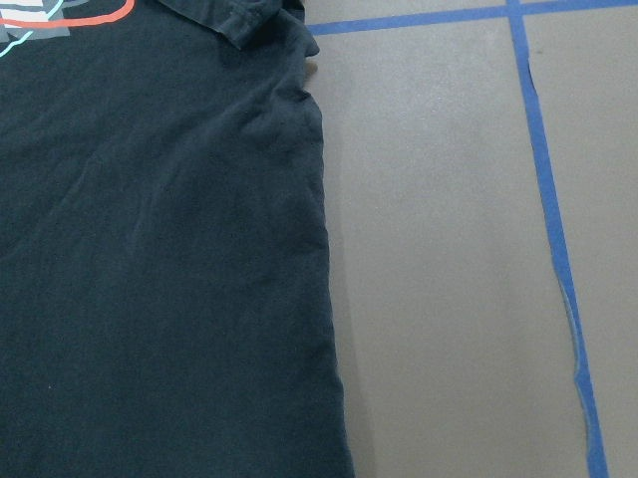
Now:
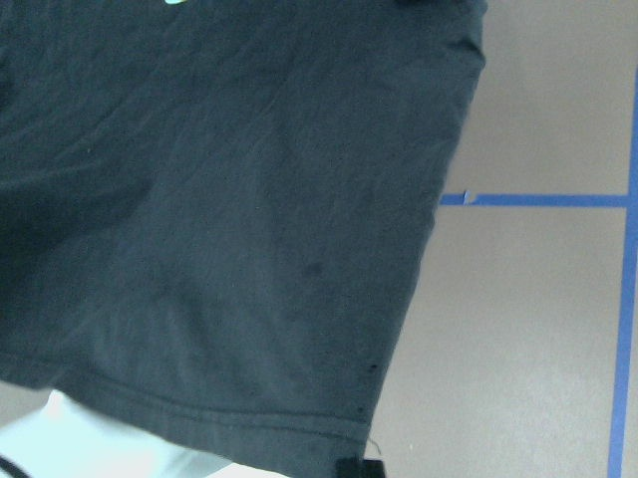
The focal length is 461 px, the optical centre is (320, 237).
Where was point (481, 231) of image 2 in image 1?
out of view
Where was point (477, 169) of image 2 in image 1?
out of view
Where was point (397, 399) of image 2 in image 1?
out of view
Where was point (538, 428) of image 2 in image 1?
out of view
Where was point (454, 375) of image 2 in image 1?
out of view
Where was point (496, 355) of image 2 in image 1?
out of view
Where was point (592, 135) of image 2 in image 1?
out of view
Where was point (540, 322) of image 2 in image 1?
out of view
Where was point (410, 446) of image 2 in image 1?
out of view
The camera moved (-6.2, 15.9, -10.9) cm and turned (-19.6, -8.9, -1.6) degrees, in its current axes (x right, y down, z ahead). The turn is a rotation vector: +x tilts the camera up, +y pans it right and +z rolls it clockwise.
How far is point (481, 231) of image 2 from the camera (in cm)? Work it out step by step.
In image 1: out of view, so can't triangulate
Depth: about 38.6 cm
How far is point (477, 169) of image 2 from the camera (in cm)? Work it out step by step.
In image 1: out of view, so can't triangulate
Depth: about 38.8 cm
